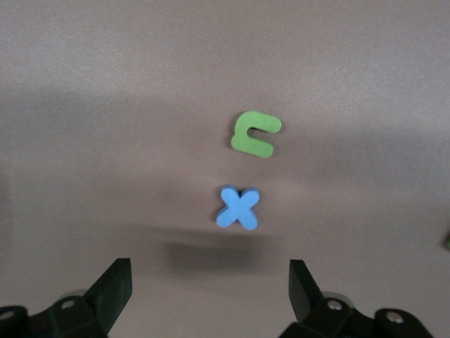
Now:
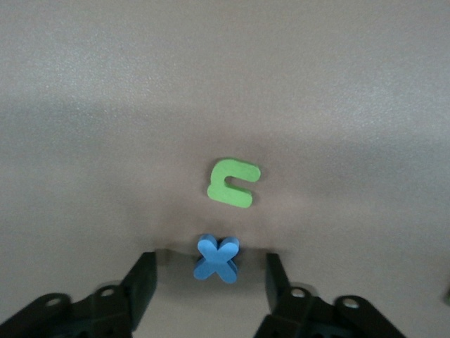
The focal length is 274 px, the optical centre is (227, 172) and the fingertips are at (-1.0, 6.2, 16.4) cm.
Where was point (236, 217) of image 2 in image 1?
[258, 167]
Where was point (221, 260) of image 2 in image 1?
[243, 208]
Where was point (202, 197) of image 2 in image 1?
[226, 149]
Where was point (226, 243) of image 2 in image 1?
[248, 192]
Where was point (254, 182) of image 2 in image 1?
[276, 133]
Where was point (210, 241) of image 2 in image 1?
[233, 190]
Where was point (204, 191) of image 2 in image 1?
[228, 143]
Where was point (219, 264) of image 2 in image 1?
[241, 211]
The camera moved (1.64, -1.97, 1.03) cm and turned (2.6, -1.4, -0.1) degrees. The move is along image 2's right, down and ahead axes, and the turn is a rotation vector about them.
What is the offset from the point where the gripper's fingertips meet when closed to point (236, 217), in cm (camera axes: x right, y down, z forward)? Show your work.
In image 1: (258, 167)
Lens distortion: small
Corrected for the turn = (258, 167) rotated by (-2.6, 1.4, 0.1) degrees = (265, 180)
Shift in y = 180 - 217 = -37 px
Pixels from centre = 180 - 172 = 8 px
Depth = (focal length * move down - pixels from centre * move ahead) / shift = (274 * (-1.97) - 8 * 1.03) / (-37) = (-539.78 - 8.24) / (-37) = -548.02 / (-37) = 14.8 cm
Right of the camera = (x - centre x) * depth / focal length = (236 - 227) * 14.8 / 274 = 0.5 cm
Down from the camera = (y - centre y) * depth / focal length = (217 - 172) * 14.8 / 274 = 2.4 cm
From the fingertips = (right, down, depth) - fingertips = (0.5, 2.4, 14.8) - (-1.0, 6.2, 16.4) = (1.5, -3.8, -1.6) cm
Would the fingertips close on that exact spot? no
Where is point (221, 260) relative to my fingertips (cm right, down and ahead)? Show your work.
In image 1: (243, 208)
Lens distortion: small
Corrected for the turn = (243, 208) rotated by (-2.6, 1.4, 0.1) degrees = (250, 221)
Shift in y = 221 - 260 = -39 px
Pixels from centre = 221 - 172 = 49 px
Depth = (focal length * move down - pixels from centre * move ahead) / shift = (274 * (-1.97) - 49 * 1.03) / (-39) = (-539.78 - 50.47) / (-39) = -590.25 / (-39) = 15.1 cm
Right of the camera = (x - centre x) * depth / focal length = (221 - 227) * 15.1 / 274 = -0.3 cm
Down from the camera = (y - centre y) * depth / focal length = (260 - 172) * 15.1 / 274 = 4.8 cm
From the fingertips = (right, down, depth) - fingertips = (-0.3, 4.8, 15.1) - (-1.0, 6.2, 16.4) = (0.7, -1.4, -1.3) cm
Would the fingertips close on that exact spot? maybe
